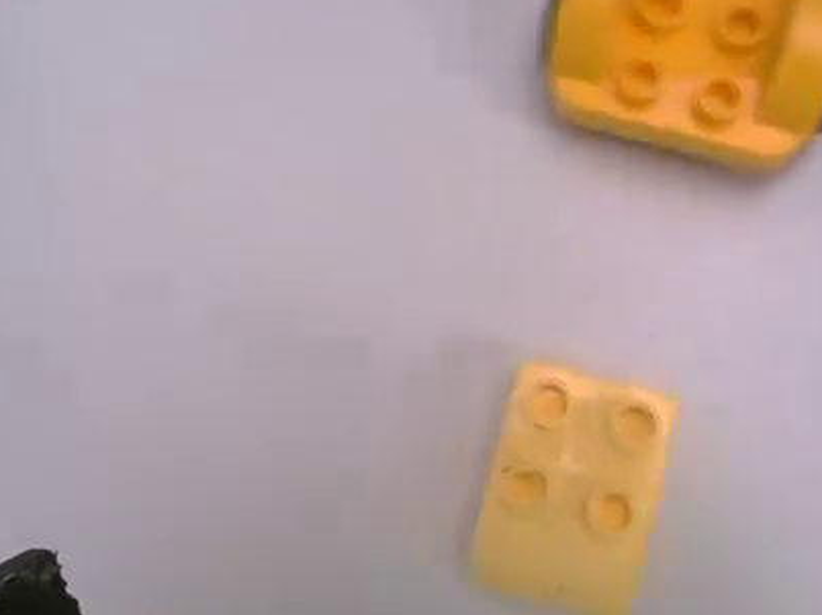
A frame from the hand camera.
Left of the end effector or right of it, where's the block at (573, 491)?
right

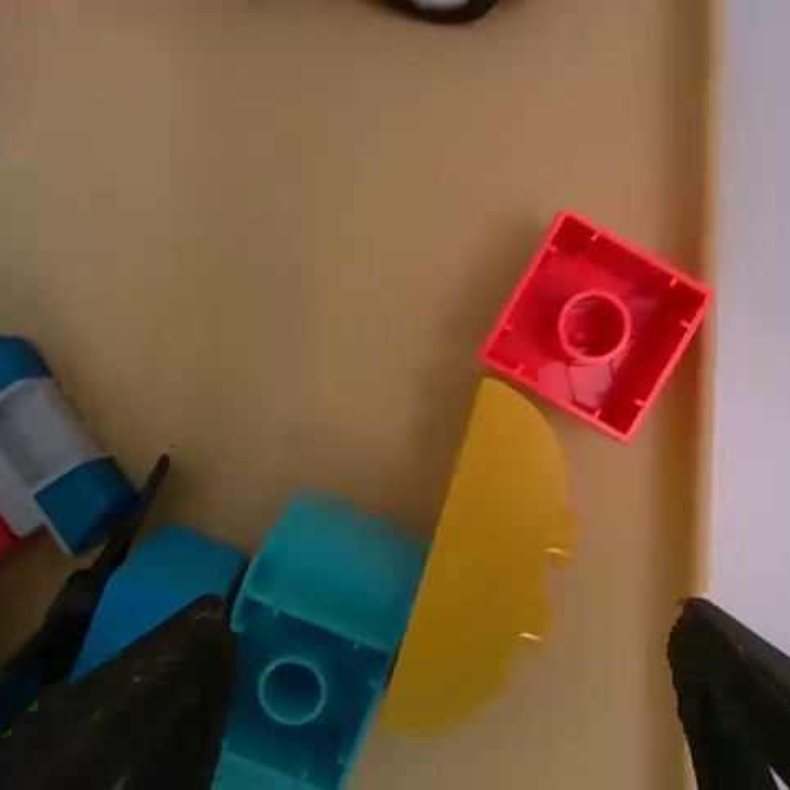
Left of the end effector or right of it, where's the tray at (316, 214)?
left

